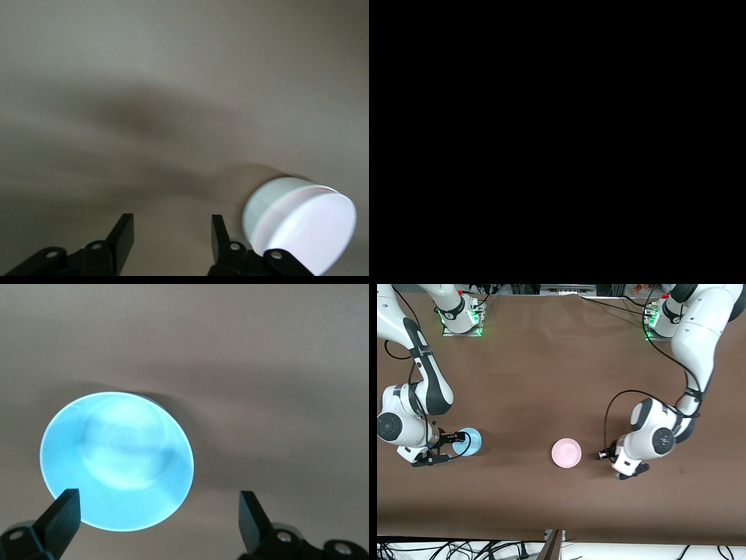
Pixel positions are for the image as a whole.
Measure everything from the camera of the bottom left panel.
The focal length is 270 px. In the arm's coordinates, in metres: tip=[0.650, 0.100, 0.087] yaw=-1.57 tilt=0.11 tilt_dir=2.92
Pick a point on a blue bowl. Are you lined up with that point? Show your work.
Blue bowl: at (116, 460)
Going straight down, the gripper lands at: (169, 445)
Error right in the image ≈ -0.050 m
Error up in the image ≈ -0.018 m
Image right, in the arm's axes = (cos(yaw), sin(yaw)) = (cos(-1.57), sin(-1.57)) = (0.001, -1.000)
Image up, in the arm's axes = (-sin(yaw), cos(yaw)) = (1.000, 0.001)
Move = error right * image right + error up * image up = -0.050 * (0.001, -1.000) + (-0.018) * (1.000, 0.001) = (-0.018, 0.050) m
Target = tip + move = (0.650, 0.100) + (-0.018, 0.050) = (0.632, 0.150) m
Length of the move = sqrt((-0.018)^2 + 0.050^2) = 0.053 m
Lined up (within 0.02 m)? 0.053 >= 0.02, so no
